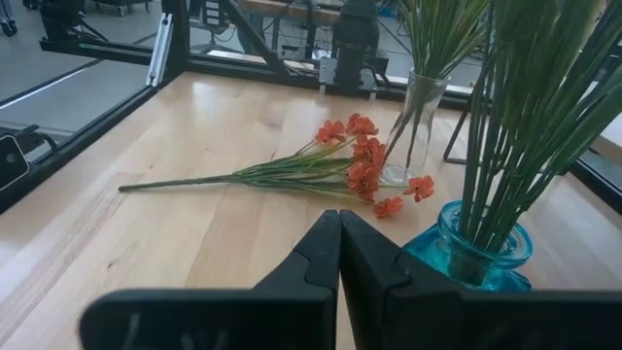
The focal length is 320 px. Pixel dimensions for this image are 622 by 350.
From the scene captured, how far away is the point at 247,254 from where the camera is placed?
0.287 meters

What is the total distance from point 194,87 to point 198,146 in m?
0.215

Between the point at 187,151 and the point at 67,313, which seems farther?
the point at 187,151

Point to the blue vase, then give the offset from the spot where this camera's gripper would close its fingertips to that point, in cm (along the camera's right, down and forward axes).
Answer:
(483, 255), offset (7.2, 2.0, 4.0)

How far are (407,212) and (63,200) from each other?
0.363 metres

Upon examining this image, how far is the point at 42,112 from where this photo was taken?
1791mm

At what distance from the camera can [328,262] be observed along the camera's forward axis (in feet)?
0.227

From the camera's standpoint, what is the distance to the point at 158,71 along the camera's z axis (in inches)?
22.52

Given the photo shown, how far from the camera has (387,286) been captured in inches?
2.43

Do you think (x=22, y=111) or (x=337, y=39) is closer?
(x=337, y=39)

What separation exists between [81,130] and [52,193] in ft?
0.411

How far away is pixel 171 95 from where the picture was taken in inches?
21.51

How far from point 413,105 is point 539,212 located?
0.723 ft

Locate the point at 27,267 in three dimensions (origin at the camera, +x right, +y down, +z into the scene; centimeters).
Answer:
(-22.3, 7.3, 24.6)

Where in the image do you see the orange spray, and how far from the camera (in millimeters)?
[321,170], 383 millimeters

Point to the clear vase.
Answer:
[413, 126]

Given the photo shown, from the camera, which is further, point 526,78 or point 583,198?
point 583,198

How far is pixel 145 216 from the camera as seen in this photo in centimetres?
30.7

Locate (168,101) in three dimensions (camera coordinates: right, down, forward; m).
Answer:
(-0.238, -0.122, 0.526)

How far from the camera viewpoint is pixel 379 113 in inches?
23.76
